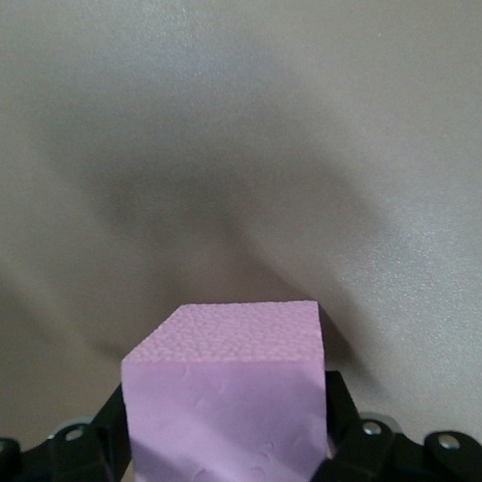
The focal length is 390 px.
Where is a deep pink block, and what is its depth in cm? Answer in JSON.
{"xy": [223, 387], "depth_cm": 10.8}
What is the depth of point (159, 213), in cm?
16.8
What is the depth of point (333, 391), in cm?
13.5
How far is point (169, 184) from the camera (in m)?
0.167
